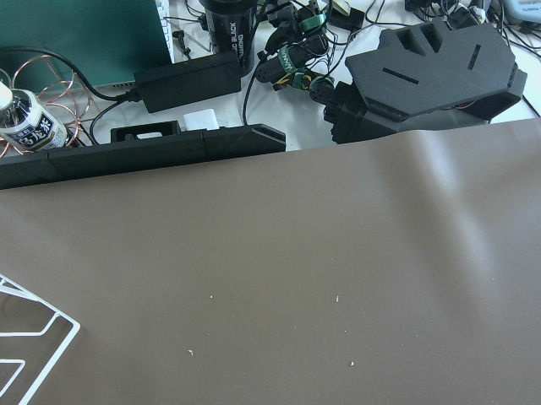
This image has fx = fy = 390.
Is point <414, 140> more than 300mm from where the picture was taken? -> Yes
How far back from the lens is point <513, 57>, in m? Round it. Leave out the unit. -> 0.58
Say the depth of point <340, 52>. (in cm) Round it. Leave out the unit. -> 72
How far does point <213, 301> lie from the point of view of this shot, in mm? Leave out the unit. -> 455
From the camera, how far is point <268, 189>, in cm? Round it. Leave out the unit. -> 51
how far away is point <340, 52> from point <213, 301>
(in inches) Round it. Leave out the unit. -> 20
